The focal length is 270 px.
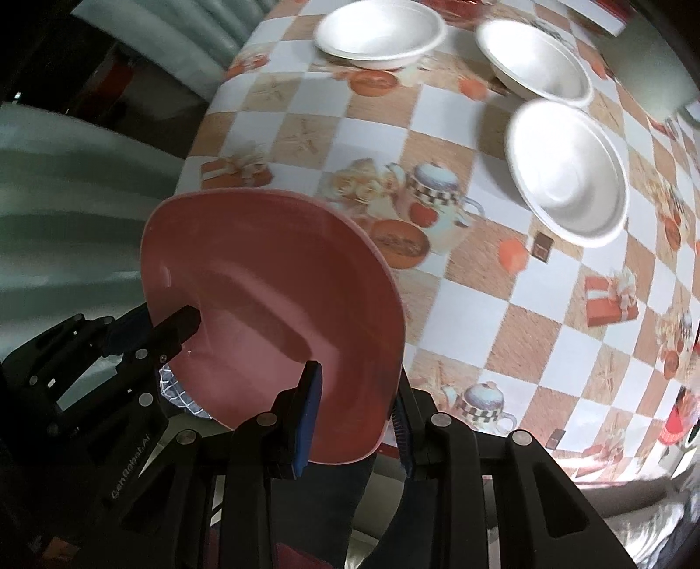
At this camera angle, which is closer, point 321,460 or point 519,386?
point 321,460

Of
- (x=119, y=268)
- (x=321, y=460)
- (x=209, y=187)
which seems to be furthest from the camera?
(x=119, y=268)

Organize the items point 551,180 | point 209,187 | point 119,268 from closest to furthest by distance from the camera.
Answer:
point 551,180 → point 209,187 → point 119,268

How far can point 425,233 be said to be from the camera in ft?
0.695

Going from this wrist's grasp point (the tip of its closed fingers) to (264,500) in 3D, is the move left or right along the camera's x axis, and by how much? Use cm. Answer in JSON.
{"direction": "left", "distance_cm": 2.1}

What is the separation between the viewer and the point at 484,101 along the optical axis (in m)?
0.185

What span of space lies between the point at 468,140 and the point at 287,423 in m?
0.250

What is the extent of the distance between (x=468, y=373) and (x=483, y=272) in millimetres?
88

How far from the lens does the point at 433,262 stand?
213 millimetres

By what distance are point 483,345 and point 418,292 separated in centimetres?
7.4

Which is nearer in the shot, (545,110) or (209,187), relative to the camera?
(545,110)

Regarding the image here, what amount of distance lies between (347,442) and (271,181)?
226 mm

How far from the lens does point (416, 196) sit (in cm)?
21.0

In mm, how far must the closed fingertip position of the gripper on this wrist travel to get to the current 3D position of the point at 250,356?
57

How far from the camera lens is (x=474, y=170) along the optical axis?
19.8 centimetres

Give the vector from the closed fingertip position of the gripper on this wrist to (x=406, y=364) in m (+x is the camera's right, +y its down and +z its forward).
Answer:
(0.048, 0.020, 0.095)

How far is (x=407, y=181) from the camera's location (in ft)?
0.689

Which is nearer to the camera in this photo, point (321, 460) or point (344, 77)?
point (321, 460)

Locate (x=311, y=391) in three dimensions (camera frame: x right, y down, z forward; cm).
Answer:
(-1.4, 3.5, 9.7)

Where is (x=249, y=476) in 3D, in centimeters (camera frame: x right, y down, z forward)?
(-2.5, 4.4, 5.2)

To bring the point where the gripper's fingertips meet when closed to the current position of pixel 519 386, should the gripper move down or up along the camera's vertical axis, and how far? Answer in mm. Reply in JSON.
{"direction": "down", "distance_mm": 45}

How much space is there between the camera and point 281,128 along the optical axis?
0.740ft

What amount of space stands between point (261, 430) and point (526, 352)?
226 mm

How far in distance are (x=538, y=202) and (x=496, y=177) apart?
4.6 cm

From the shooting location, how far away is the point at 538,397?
20.2cm

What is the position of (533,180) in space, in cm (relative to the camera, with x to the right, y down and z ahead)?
(16.6, -10.7, 18.6)

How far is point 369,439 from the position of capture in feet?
0.371
